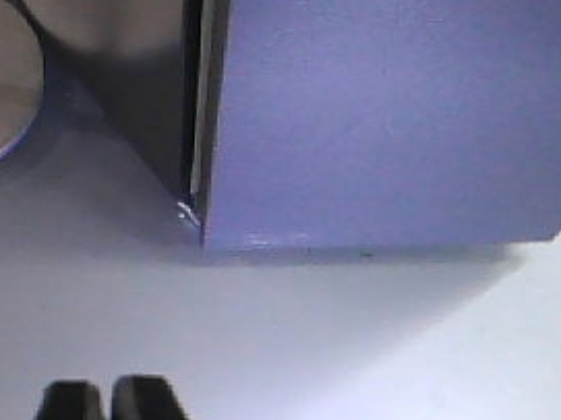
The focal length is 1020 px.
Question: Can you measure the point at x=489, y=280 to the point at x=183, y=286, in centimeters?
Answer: Around 33.2 cm.

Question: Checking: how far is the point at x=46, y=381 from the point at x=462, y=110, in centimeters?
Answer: Around 54.0 cm.

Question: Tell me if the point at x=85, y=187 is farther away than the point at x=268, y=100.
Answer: Yes.

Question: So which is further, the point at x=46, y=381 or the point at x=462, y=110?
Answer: The point at x=46, y=381.

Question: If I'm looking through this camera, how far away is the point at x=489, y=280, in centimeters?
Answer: Around 117.0 cm.

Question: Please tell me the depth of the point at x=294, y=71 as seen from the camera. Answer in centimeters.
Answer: Around 78.4 cm.

